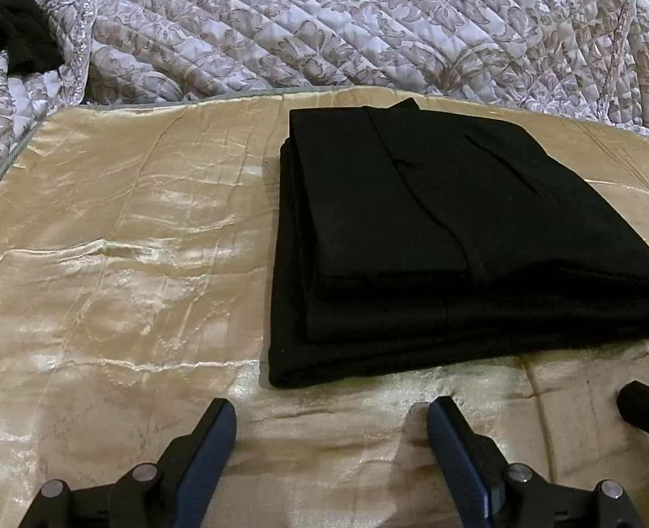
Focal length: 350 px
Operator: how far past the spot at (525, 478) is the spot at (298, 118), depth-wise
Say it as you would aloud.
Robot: fourteen centimetres
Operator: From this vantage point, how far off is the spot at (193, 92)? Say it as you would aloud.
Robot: thirty-six centimetres
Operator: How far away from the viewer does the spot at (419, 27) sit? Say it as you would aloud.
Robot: thirty-three centimetres
